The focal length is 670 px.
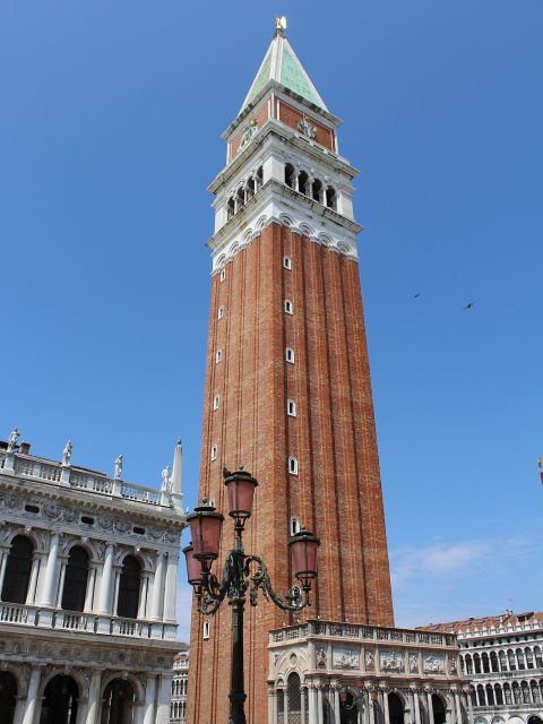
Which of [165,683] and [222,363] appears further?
[222,363]

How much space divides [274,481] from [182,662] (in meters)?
50.7

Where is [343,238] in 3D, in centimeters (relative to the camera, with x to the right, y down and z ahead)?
(558, -962, 5194)

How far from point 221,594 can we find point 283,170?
4216 centimetres

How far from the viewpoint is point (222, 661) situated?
3688cm

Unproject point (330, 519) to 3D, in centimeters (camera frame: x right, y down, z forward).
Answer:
(347, 921, 3900)

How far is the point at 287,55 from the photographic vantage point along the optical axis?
62.6m

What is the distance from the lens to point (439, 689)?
3206 centimetres

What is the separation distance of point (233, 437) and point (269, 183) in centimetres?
1866

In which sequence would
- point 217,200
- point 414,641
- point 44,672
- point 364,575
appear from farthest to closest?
point 217,200 > point 364,575 > point 414,641 > point 44,672

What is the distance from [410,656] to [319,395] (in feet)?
54.9

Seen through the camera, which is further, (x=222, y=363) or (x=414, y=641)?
(x=222, y=363)

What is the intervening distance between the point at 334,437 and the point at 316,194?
21115mm

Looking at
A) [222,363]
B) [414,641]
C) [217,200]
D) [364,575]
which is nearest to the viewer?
[414,641]

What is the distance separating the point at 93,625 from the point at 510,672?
196 feet

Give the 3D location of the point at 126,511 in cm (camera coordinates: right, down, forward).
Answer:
(-661, 681, 3039)

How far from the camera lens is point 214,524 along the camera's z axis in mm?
12562

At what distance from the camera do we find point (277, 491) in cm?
3709

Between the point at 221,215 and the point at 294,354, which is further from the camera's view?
the point at 221,215

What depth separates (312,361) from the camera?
4438 centimetres

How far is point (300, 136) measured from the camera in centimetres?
5294

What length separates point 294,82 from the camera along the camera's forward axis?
5938 cm

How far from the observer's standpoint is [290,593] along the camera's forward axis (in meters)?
14.0
